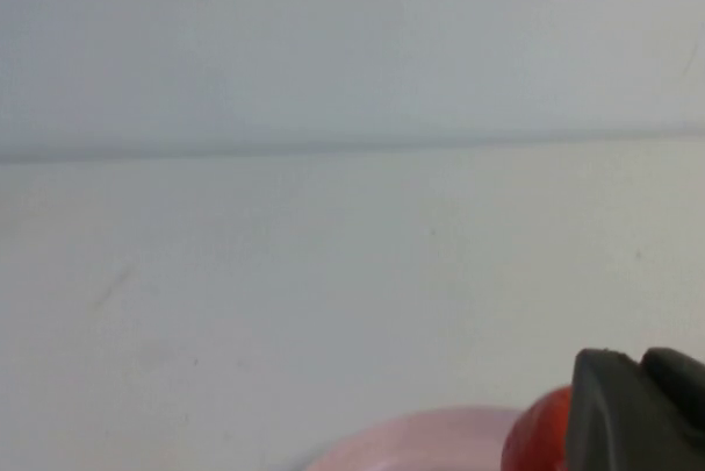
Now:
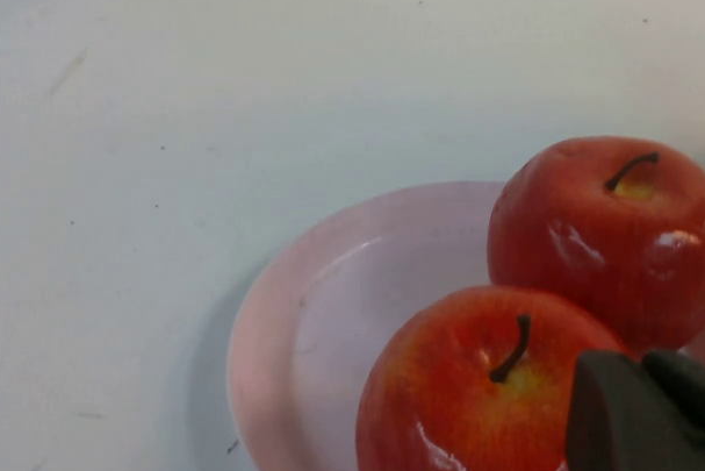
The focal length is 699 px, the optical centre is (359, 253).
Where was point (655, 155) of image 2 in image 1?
hidden
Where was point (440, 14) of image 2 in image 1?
[454, 242]
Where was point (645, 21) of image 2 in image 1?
[638, 260]
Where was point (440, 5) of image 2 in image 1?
[454, 234]
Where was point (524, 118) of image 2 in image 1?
[531, 345]
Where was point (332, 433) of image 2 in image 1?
out of view
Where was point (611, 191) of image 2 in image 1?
hidden
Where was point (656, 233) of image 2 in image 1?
out of view
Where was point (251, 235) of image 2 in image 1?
[275, 448]
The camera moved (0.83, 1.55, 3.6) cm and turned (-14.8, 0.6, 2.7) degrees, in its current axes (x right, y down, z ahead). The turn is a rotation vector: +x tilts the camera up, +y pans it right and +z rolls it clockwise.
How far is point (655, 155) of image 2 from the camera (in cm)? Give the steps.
In image 1: hidden, so can't triangulate
Depth by eye ≈ 23.0 cm
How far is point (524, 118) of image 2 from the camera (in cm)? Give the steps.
In image 1: (531, 345)
Lens distortion: small
With the camera's turn undone = (531, 345) rotated by (14.8, -0.6, -2.7) degrees = (523, 155)
Disparity in y = 155 - 118 = 37 px
Pixels from centre = 155 - 253 = -98 px
Depth = (focal length · move down - pixels from centre · move ahead) / disparity = (699 · 1.55 - (-98) · 3.6) / 37 = (1083.45 - (-352.8)) / 37 = 1436.25 / 37 = 38.8 cm
